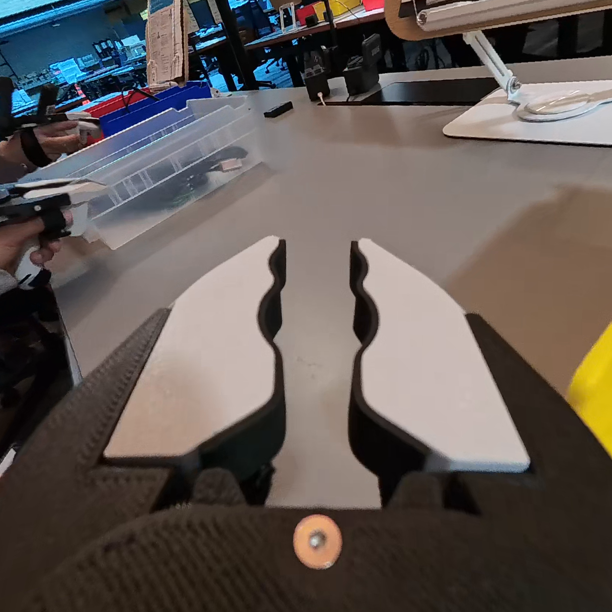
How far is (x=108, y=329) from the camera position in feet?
1.31

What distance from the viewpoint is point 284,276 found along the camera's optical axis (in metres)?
0.12

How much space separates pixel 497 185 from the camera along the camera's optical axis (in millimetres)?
365

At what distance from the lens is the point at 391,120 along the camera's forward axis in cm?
59.9

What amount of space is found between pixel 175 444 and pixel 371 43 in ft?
2.74

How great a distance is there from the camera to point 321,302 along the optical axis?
32.5cm

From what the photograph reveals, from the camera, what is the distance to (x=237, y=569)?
5.2cm

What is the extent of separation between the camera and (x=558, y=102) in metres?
0.43

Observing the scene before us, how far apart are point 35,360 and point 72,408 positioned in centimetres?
174.5

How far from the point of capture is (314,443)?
0.24 metres

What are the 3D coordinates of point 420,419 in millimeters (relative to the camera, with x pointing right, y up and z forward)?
(20, -19, 72)

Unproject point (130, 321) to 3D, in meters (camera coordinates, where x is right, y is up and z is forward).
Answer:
(-0.169, -0.011, 0.397)

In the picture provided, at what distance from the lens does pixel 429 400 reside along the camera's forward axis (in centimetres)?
7.6

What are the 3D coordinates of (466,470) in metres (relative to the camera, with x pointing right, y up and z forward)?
(0.026, -0.025, 0.066)

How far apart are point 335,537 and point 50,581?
0.03 m
